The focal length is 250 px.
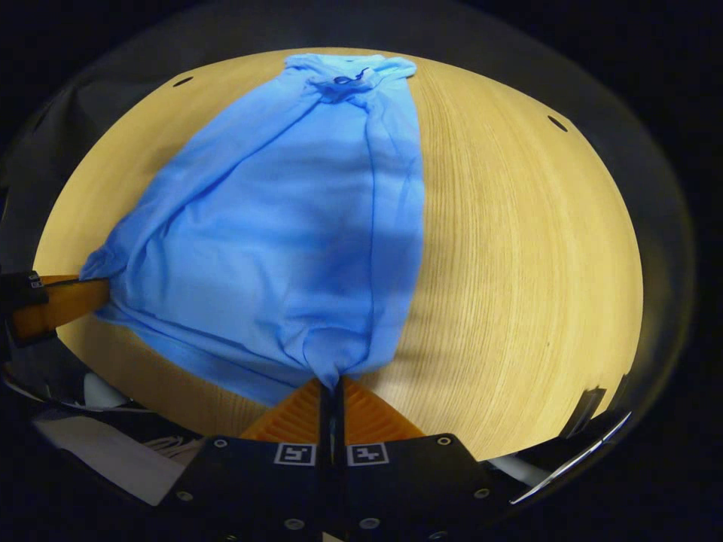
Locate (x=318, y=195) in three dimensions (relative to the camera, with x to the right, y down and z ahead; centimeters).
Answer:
(-3.0, -6.4, 16.8)

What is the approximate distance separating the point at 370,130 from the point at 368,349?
0.202 m

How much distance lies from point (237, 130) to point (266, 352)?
23.7 cm

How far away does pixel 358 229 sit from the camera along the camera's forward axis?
0.162 m

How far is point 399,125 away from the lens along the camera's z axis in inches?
7.53

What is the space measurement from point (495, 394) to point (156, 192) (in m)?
0.372

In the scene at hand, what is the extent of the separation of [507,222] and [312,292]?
7.02 inches

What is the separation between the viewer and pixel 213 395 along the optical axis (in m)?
0.138

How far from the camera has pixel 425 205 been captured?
0.595ft

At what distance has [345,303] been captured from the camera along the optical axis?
0.150 m

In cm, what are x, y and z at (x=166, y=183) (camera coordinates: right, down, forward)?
(-18.9, -10.3, 16.7)

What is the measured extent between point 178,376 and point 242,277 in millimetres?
116

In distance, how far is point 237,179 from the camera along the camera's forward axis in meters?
0.168

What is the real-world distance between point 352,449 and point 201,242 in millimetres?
181

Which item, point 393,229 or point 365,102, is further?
point 365,102

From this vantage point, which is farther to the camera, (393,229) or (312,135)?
(312,135)

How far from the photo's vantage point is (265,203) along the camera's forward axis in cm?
16.3

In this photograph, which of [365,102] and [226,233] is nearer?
[226,233]

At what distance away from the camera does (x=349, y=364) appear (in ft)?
0.458

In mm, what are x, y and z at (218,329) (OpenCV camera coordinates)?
(-98, 46, 142)

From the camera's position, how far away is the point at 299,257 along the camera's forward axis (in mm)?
158
